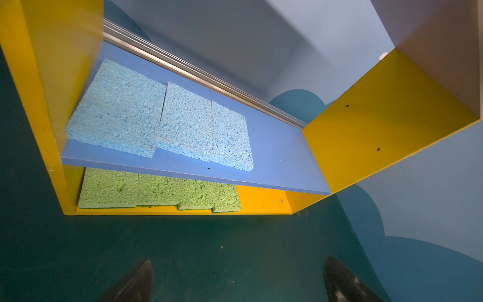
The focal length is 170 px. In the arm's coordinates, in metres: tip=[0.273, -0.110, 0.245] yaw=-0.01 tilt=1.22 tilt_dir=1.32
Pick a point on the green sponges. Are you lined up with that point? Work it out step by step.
Green sponges: at (156, 190)
Going straight down, the gripper lands at: (149, 296)
Gap right in the picture ~ -0.035 m (measured parallel to the ground, though from here the point appears right of the landing spot)
Gap up in the picture ~ 0.136 m
Picture right, in the arm's axes = (cos(yaw), sin(yaw)) = (cos(-0.01), sin(-0.01)) = (1.000, -0.010)
Picture up, in the arm's axes = (-sin(yaw), cos(yaw)) = (0.010, 1.000)
Move = gap right * picture right + gap up * picture up = -0.035 * (1.000, -0.010) + 0.136 * (0.010, 1.000) = (-0.034, 0.136) m
New position = tip + move = (0.273, -0.110) + (-0.034, 0.136) = (0.239, 0.026) m
Length of the move = sqrt((-0.034)**2 + 0.136**2) = 0.140 m
Lined up (within 0.02 m)? 0.140 >= 0.02, so no
